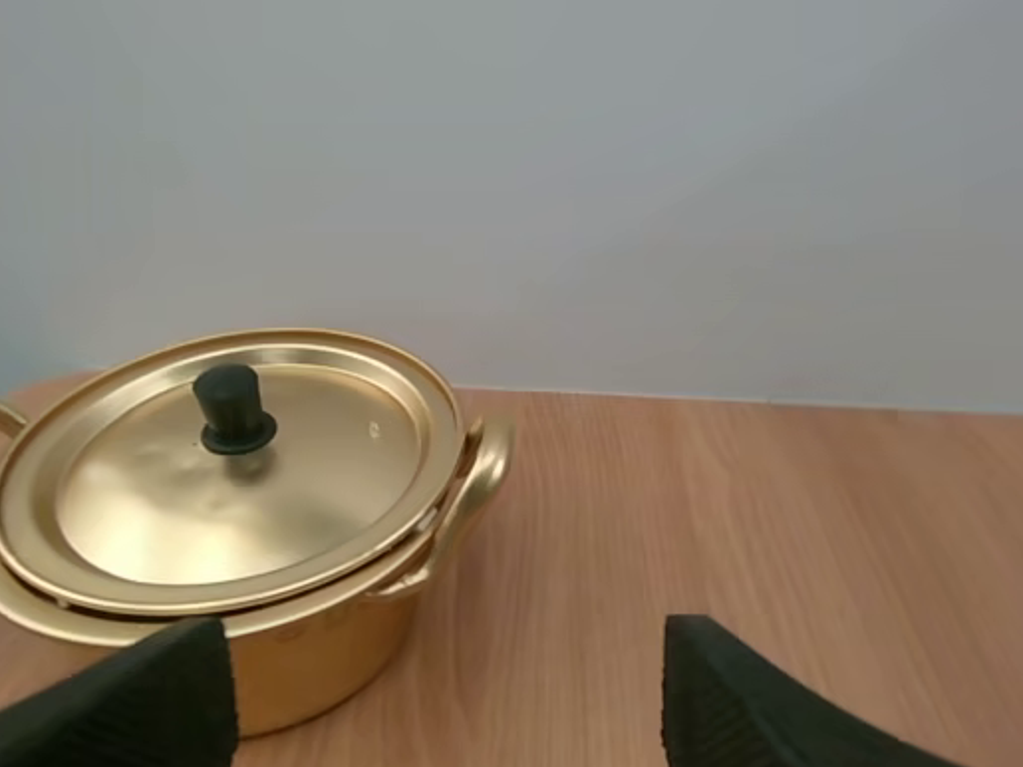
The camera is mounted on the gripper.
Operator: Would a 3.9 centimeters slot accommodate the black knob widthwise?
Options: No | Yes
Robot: Yes
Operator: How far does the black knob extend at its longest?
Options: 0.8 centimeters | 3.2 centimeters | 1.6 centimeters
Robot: 3.2 centimeters
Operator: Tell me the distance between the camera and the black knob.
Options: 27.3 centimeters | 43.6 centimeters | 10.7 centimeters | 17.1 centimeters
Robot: 27.3 centimeters
